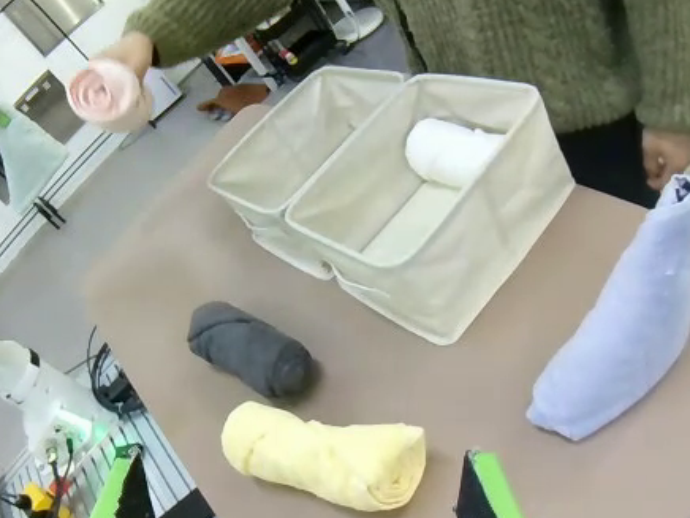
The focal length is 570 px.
The camera depth at the white roll located at x=453, y=152 is 0.726 m.
For the point at x=396, y=51 versus the point at x=125, y=354, closer to the camera is the point at x=125, y=354.
The point at x=334, y=16 is at a depth of 3.496 m.
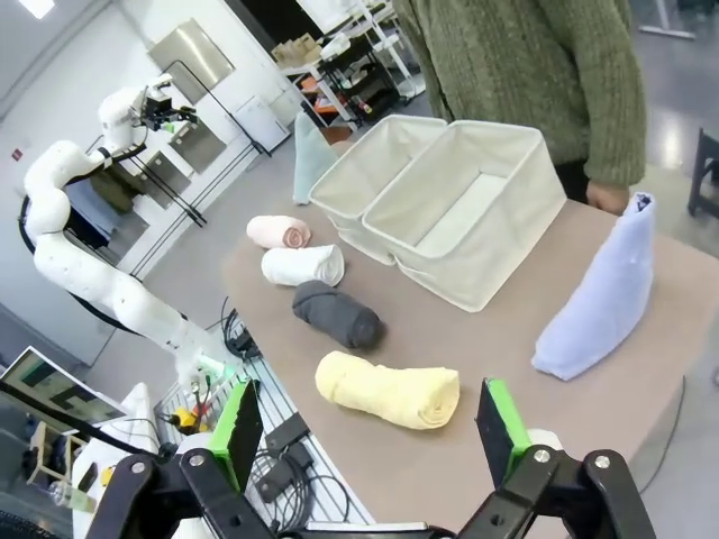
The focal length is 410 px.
The camera depth at the yellow roll located at x=388, y=391 is 0.532 m.
For the point at x=182, y=233 versus the point at x=571, y=403, closer to the camera is the point at x=571, y=403.
The point at x=261, y=152 is at a depth of 4.377 m.
